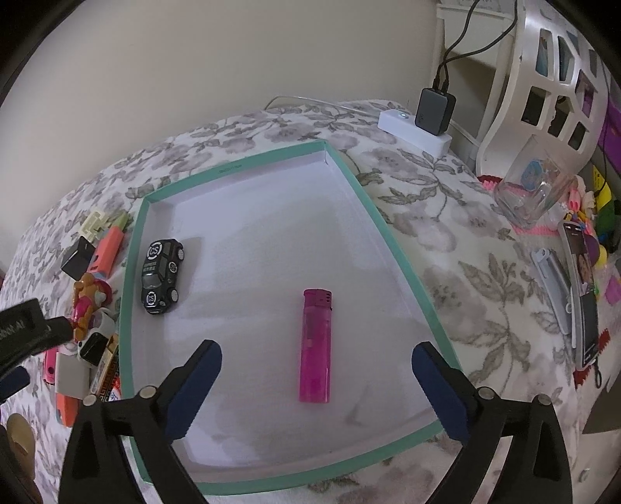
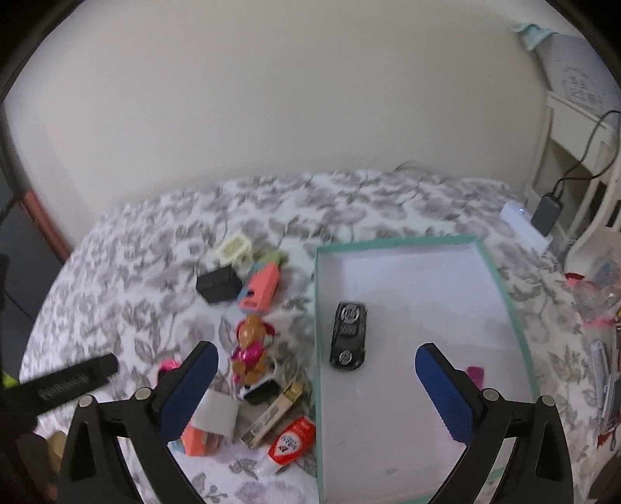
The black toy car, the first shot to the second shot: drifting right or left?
Right.
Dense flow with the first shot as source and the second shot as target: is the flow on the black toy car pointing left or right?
Right.
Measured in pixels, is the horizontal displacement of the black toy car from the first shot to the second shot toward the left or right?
Right.
